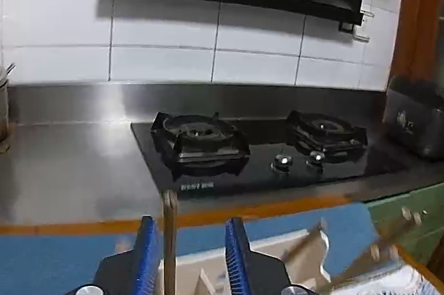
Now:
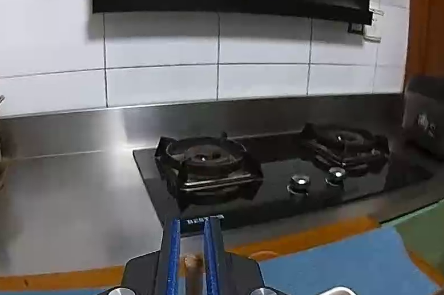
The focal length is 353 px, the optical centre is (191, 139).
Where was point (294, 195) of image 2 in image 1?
[277, 173]
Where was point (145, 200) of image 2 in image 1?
[142, 168]
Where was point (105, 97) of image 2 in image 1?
[108, 71]
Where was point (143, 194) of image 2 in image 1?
[140, 163]
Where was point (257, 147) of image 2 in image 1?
[246, 128]
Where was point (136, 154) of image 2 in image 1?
[134, 126]
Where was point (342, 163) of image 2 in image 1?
[322, 149]
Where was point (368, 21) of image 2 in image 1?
[359, 22]
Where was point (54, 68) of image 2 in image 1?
[63, 41]
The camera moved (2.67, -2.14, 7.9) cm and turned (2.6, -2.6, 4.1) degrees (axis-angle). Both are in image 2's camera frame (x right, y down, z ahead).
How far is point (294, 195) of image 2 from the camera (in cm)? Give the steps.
In image 1: (277, 173)
Lens distortion: too large to triangulate
Depth ≈ 73.5 cm
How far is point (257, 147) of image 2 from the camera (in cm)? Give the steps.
In image 1: (246, 128)
Lens distortion: small
Corrected for the turn = (246, 128) rotated by (-2.6, 2.6, -4.1) degrees = (262, 139)
Parallax in y = 139 − 147 = -8 px, too small to triangulate
Depth ≈ 100.3 cm
